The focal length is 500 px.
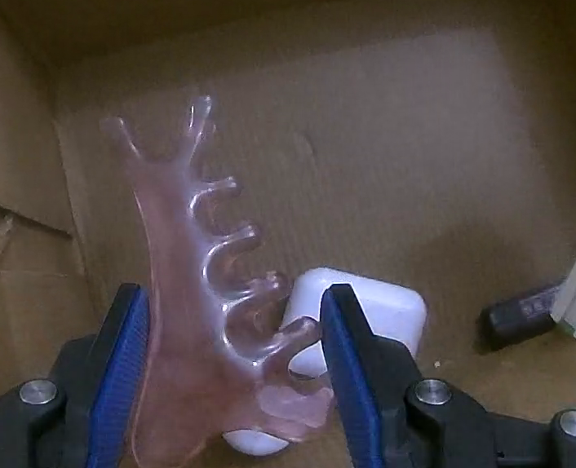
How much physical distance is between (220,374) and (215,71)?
0.450 feet

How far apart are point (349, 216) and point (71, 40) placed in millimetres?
138

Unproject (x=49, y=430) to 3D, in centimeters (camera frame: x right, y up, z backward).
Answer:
(-3.7, -3.3, -7.0)

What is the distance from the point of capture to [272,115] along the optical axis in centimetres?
21.1

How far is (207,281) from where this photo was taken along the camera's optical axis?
0.127 metres

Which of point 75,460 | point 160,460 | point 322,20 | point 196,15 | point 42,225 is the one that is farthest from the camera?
point 322,20

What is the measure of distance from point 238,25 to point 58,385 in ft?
0.597

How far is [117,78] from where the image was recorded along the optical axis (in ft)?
0.669

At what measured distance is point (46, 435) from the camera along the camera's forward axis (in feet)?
0.227

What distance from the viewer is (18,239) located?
135 mm

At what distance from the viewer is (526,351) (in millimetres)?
190

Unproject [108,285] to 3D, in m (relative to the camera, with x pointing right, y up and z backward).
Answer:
(-0.072, -0.022, -0.194)

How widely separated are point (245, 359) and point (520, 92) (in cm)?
19.0

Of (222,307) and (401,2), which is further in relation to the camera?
(401,2)

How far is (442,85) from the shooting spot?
0.728 feet

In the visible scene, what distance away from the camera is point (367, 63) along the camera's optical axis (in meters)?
0.219

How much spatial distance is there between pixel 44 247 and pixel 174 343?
0.066 metres

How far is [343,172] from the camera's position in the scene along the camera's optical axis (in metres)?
0.211

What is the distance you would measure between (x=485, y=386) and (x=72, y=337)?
0.150 meters

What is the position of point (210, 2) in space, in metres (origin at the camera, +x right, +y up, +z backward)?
(-0.031, 0.095, -0.190)

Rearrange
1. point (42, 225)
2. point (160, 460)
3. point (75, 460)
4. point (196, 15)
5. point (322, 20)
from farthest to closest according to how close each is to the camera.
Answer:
point (322, 20) > point (196, 15) > point (42, 225) > point (160, 460) > point (75, 460)

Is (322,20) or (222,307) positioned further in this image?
(322,20)

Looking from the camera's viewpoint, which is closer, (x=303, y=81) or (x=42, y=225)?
(x=42, y=225)
